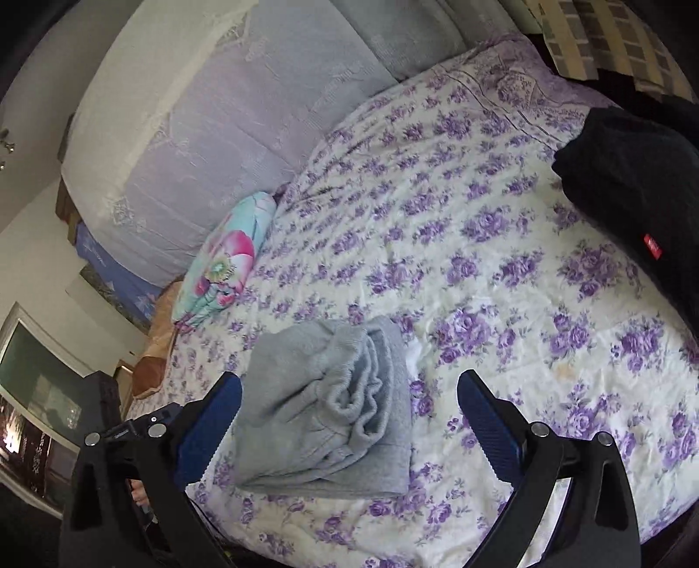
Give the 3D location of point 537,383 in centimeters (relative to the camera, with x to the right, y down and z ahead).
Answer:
(15.8, 7.3, 18.0)

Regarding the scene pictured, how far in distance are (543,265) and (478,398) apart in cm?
22.9

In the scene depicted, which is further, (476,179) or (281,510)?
(476,179)

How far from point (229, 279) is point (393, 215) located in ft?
1.484

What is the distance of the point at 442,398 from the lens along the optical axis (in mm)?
234

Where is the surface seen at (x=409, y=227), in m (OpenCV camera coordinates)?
(0.096, -0.116, 0.428)

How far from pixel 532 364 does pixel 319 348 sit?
0.677 ft

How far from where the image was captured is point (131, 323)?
1.502 m

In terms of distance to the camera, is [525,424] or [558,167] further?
[558,167]

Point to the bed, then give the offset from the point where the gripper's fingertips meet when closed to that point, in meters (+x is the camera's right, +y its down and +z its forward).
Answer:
[502,271], offset (0.170, -0.067, 0.141)

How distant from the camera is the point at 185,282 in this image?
891mm

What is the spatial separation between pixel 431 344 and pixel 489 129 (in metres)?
0.497

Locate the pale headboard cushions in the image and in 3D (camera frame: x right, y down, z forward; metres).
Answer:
[218, 131], at (-0.452, -0.566, 0.705)

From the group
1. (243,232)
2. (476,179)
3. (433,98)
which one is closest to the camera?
(476,179)

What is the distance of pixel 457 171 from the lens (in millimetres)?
440

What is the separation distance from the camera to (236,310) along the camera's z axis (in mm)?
633

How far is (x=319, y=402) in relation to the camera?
226mm

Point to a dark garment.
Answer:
(633, 174)

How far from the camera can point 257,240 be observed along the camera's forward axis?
78.6cm

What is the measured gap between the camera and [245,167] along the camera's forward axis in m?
0.816
